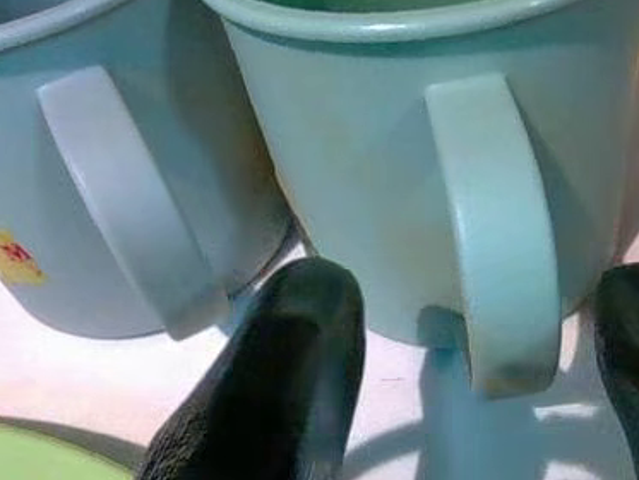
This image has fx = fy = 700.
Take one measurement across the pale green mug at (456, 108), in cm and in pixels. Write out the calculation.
Physical size ~ 7.1 cm
Edge pixels: (242, 73), (629, 137)
Apparent size = sqrt((629 - 242)**2 + (137 - 73)**2) = 392 px
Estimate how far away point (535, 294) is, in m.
0.087
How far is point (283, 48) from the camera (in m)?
0.103
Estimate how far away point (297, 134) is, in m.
0.115
